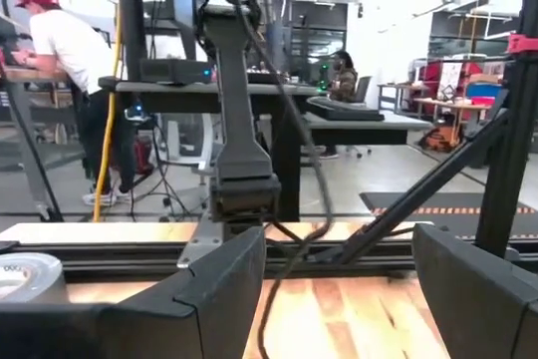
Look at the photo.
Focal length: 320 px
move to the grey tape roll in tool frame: Left 31 centimeters, down 15 centimeters and forward 18 centimeters.
